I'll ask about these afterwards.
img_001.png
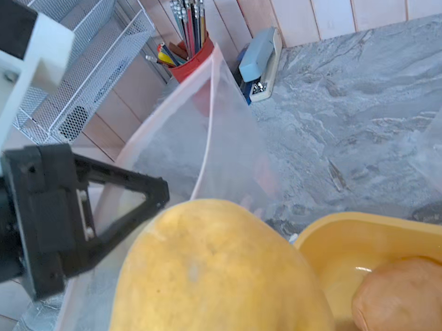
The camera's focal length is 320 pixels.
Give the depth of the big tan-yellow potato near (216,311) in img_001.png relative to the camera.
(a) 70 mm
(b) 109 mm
(a) 70 mm

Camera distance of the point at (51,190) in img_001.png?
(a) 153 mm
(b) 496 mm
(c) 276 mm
(a) 153 mm

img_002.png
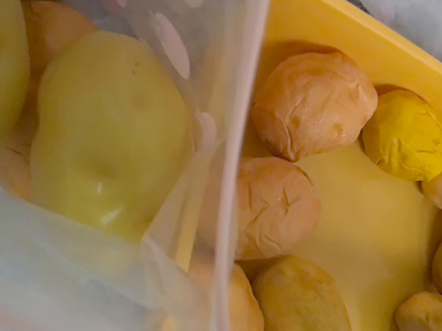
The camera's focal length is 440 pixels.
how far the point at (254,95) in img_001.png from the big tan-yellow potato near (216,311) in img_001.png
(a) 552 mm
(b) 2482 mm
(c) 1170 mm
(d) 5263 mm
(a) 552 mm

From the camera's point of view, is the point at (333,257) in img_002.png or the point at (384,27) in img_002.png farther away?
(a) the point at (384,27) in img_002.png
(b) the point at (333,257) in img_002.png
(b) the point at (333,257) in img_002.png

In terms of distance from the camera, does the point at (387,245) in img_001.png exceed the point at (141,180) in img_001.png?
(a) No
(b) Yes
(b) Yes

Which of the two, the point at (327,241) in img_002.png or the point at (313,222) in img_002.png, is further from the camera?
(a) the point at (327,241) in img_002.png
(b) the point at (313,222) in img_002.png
(a) the point at (327,241) in img_002.png

